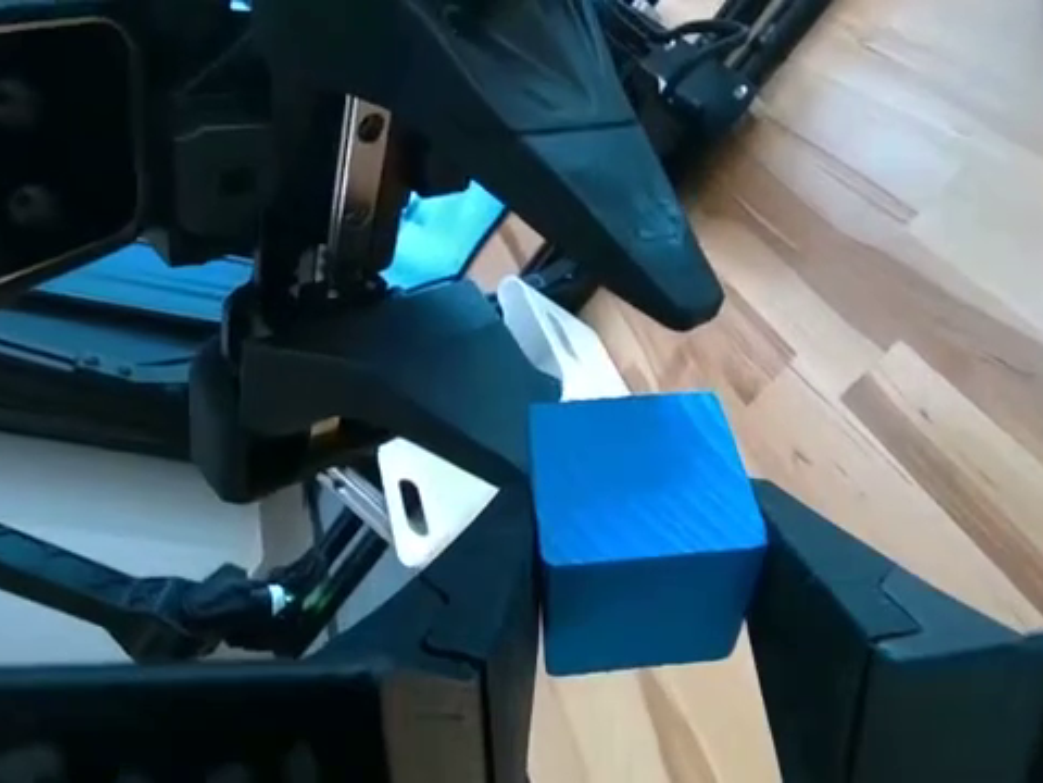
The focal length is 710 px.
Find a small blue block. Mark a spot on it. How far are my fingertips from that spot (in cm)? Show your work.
Where the fingertips would meet: pixel (634, 515), depth ≈ 10.9 cm
Small blue block: pixel (648, 514), depth ≈ 9.1 cm
Forward = object depth − fingertip depth = 9.1 − 10.9 = -1.8 cm
Right of the fingertips ≈ 0.0 cm
Down from the fingertips ≈ -0.3 cm
Total distance = √(forward² + right² + down²) = √((-1.8)² + 0.0² + (-0.3)²) = 1.8 cm
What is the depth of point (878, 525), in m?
0.351
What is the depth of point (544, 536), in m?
0.090
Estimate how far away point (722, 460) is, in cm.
9.8
